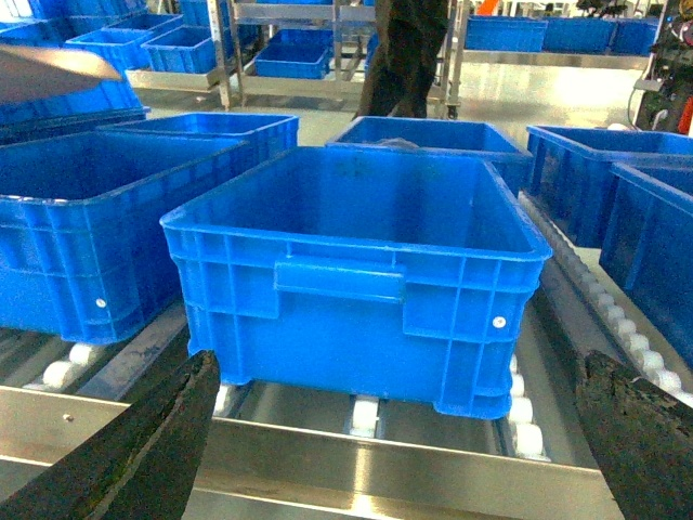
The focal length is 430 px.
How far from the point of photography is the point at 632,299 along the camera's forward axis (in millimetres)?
625

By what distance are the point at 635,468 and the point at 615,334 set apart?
53.2 cm

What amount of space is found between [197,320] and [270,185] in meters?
0.268

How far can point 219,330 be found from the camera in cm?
39.9

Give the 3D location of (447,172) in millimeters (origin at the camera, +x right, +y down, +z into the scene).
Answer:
(155, -157, 702)

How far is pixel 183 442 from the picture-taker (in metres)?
0.083

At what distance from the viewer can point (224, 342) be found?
0.401 m

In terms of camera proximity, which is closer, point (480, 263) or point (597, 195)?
point (480, 263)

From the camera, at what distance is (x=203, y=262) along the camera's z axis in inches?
14.49

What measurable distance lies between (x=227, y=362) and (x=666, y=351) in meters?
0.520

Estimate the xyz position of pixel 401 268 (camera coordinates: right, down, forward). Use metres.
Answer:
(0.037, -0.001, 0.330)

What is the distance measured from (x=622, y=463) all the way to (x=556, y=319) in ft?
1.682

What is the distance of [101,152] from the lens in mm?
804

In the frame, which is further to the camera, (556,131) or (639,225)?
(556,131)

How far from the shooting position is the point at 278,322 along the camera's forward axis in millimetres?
383

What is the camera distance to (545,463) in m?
0.351

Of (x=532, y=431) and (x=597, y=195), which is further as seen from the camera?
(x=597, y=195)

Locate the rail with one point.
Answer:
(356, 460)
